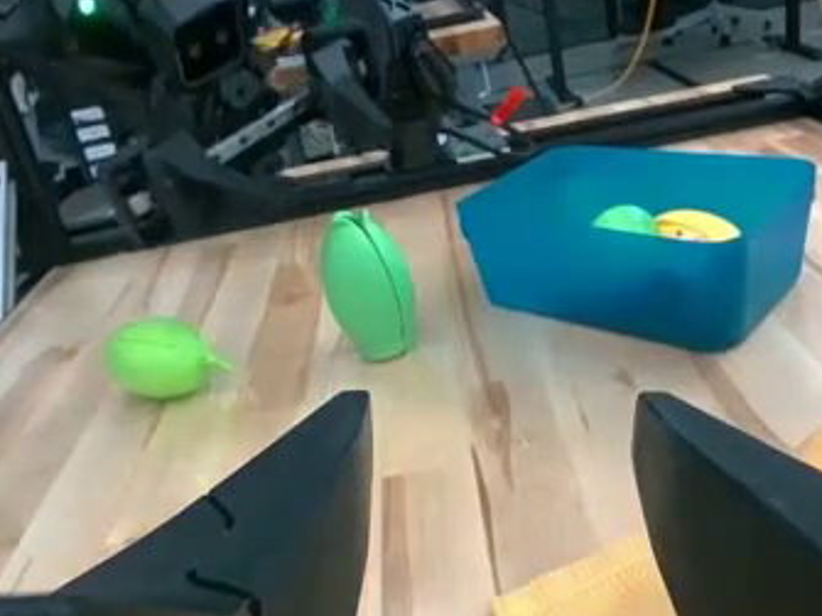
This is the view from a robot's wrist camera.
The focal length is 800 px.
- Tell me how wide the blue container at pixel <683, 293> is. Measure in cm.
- 19.3 cm.
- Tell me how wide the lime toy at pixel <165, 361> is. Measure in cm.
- 5.3 cm.
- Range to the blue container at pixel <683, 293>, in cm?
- 40.7 cm.
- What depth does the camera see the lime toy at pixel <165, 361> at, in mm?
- 462 mm.
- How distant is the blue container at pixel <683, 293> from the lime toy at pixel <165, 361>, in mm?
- 292 mm.
